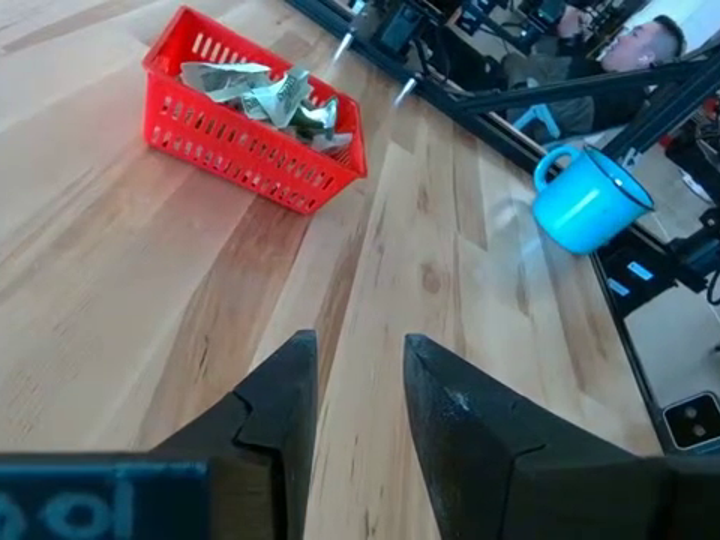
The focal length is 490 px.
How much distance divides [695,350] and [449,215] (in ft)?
12.270

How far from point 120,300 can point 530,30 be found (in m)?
2.036

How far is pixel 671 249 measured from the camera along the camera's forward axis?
85.9 cm

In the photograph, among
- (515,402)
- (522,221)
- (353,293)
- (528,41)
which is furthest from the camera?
(528,41)

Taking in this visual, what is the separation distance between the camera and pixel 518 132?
31.88 inches

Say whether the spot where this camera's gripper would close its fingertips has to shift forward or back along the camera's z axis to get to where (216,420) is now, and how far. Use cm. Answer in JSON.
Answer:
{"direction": "back", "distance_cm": 4.4}

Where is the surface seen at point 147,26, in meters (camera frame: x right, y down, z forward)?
(-0.187, -0.214, 0.412)

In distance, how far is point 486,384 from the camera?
8.3 centimetres

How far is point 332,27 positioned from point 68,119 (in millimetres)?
490

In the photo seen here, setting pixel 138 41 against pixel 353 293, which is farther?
pixel 138 41

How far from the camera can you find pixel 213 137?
300 millimetres

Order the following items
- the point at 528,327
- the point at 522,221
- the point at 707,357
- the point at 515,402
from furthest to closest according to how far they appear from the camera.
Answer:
the point at 707,357 → the point at 522,221 → the point at 528,327 → the point at 515,402

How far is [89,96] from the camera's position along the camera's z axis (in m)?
0.311

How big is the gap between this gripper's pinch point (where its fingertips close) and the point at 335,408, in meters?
0.164

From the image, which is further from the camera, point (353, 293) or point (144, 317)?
point (353, 293)

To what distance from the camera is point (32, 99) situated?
280 mm

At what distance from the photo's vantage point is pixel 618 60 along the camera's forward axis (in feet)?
6.582

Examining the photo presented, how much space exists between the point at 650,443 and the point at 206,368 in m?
0.397

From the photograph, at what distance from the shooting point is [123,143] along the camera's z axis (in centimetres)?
30.2

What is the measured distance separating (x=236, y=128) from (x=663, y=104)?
643 mm

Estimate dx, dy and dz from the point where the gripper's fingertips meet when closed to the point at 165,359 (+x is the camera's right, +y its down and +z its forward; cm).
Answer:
(-9.4, 2.2, 11.4)

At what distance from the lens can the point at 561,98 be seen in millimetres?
707

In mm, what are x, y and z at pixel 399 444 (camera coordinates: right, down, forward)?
(22, 98, 273)

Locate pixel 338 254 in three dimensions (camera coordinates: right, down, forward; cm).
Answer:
(-1.7, -1.1, 35.6)

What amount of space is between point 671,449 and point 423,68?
0.558m

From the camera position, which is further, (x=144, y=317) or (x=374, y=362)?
(x=374, y=362)

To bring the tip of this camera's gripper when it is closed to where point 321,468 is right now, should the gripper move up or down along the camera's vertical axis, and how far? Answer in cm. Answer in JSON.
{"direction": "down", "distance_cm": 7.7}
